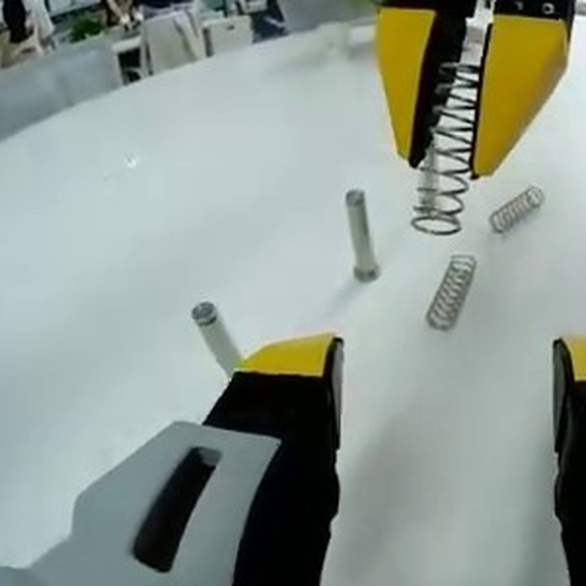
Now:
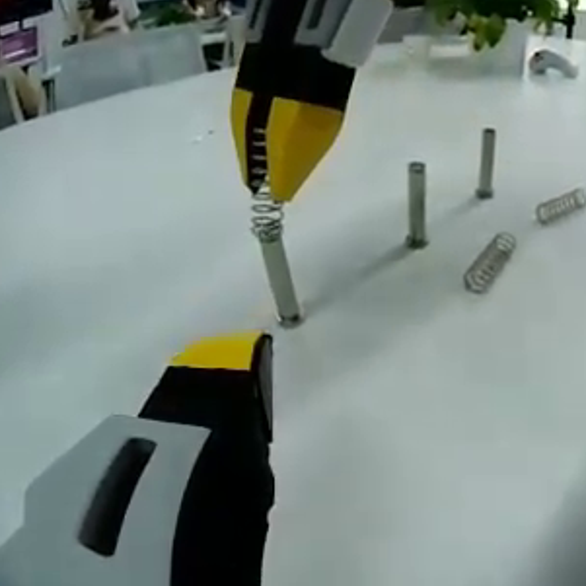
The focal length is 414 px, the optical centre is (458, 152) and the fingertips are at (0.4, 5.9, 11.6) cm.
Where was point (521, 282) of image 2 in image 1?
[488, 307]
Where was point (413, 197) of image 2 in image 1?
[356, 227]
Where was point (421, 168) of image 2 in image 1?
[360, 197]
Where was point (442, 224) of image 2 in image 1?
[392, 248]
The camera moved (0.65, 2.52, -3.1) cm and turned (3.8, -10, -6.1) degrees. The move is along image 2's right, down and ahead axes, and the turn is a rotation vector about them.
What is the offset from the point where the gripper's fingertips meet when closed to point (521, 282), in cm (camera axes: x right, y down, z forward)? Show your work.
In image 1: (488, 307)
Lens distortion: small
Corrected for the turn = (488, 307) rotated by (-3.8, 10, 6.1) degrees = (545, 350)
Shift in y = 350 - 282 = 68 px
Pixels from centre = 350 - 152 = 198 px
Depth = (focal length × move down - pixels from centre × move ahead) / shift = (414 × 2.52 - 198 × (-3.1)) / 68 = (1043.28 - (-613.8)) / 68 = 1657.08 / 68 = 24.4 cm
Right of the camera ≈ 3.8 cm
Down from the camera ≈ 8.0 cm
Offset = (right, down, depth) - fingertips = (3.8, 8.0, 24.4) - (0.4, 5.9, 11.6) = (3.4, 2.1, 12.8) cm
Would closing now pinch that exact spot? no
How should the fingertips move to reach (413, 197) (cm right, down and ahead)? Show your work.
In image 1: (356, 227)
Lens distortion: small
Corrected for the turn = (356, 227) rotated by (-3.8, 10, 6.1) degrees = (421, 246)
Shift in y = 246 - 197 = 49 px
Pixels from centre = 246 - 152 = 94 px
Depth = (focal length × move down - pixels from centre × move ahead) / shift = (414 × 2.52 - 94 × (-3.1)) / 49 = (1043.28 - (-291.4)) / 49 = 1334.68 / 49 = 27.2 cm
Right of the camera = (x - centre x) × depth / focal length = (413 - 458) × 27.2 / 414 = -3.0 cm
Down from the camera = (y - centre y) × depth / focal length = (197 - 152) × 27.2 / 414 = 3.0 cm
Offset = (right, down, depth) - fingertips = (-3.0, 3.0, 27.2) - (0.4, 5.9, 11.6) = (-3.4, -2.9, 15.6) cm
Would closing now pinch that exact spot? no
